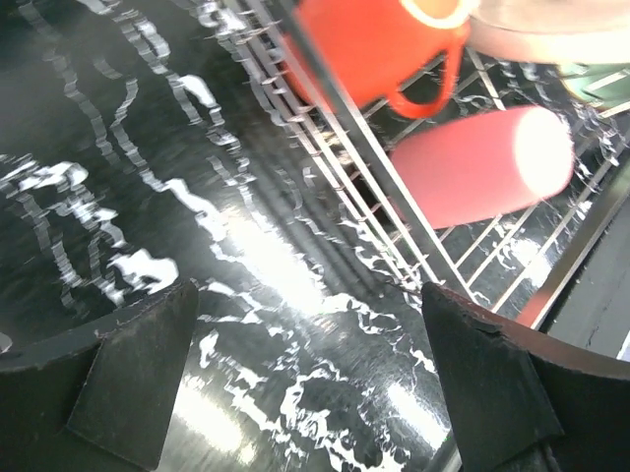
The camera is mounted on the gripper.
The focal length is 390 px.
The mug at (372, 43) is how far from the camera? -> Depth: 20.9 centimetres.
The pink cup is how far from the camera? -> Depth: 23.1 centimetres.
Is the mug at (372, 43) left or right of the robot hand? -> Right, no doubt.
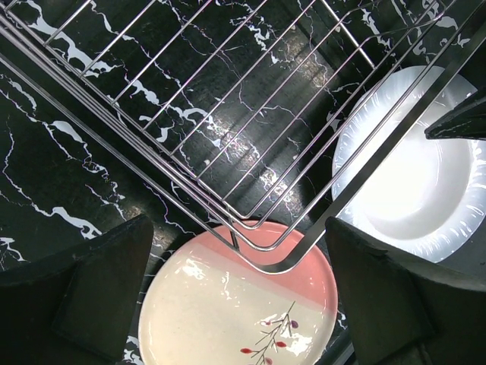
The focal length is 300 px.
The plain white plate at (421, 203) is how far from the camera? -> Depth: 33.2 centimetres.
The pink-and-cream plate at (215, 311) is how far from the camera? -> Depth: 29.8 centimetres.
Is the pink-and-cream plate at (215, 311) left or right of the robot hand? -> Left, no doubt.
